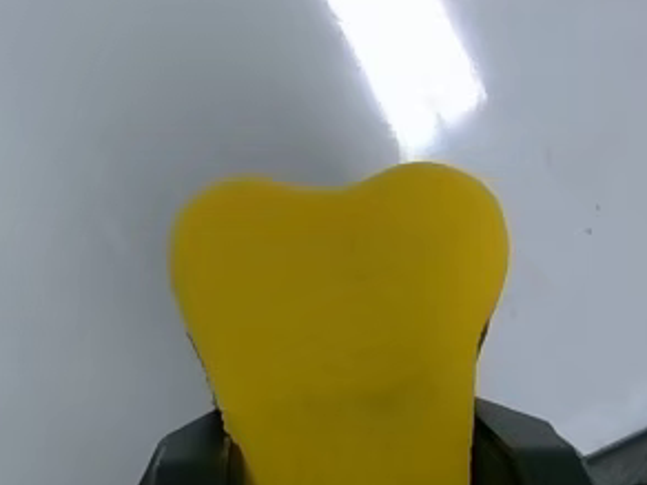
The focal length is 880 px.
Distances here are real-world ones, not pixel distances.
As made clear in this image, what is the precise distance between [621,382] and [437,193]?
0.079 m

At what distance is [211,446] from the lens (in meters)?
0.083

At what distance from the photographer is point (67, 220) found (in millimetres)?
173

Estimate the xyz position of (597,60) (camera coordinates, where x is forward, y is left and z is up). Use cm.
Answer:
(16.2, -4.8, 3.1)

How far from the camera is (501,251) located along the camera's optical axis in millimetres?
87

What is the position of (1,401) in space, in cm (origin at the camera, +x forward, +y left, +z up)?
(17.0, 6.5, -3.2)

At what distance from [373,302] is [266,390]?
1.3 centimetres

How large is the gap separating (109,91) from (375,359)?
0.111m

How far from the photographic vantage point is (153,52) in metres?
0.176

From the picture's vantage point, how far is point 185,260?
0.087 metres

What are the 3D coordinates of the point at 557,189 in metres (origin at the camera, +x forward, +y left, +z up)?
(0.159, -0.041, 0.009)

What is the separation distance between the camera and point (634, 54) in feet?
0.528

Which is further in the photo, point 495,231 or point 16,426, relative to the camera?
point 16,426

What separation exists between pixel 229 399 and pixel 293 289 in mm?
12

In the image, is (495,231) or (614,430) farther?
(614,430)

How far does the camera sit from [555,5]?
16.5 cm

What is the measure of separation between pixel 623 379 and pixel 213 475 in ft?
0.309

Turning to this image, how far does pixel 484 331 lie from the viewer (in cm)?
9.0

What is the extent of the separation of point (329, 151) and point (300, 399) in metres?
0.091

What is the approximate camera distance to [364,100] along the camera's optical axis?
169 millimetres
